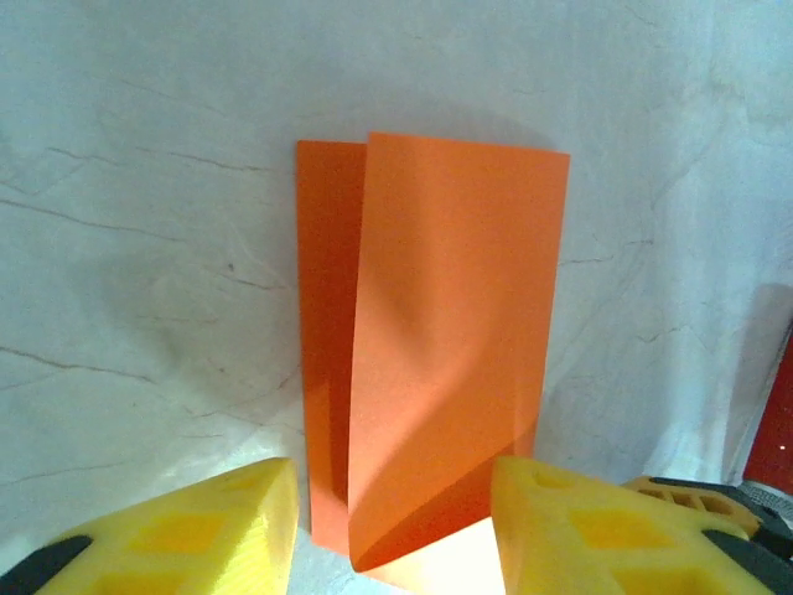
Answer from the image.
Q1. Please estimate how far the thin orange paper sheet near column 414, row 439 lies ahead of the gripper tips along its pointing axis. Report lengths in centimetres. Leave out the unit.
A1. 2.5

Q2. how far is the thin orange paper sheet near column 414, row 439 off the gripper centerline, left or right? Report lengths in centimetres. Leave out the unit. Positive means right.
A2. +0.5

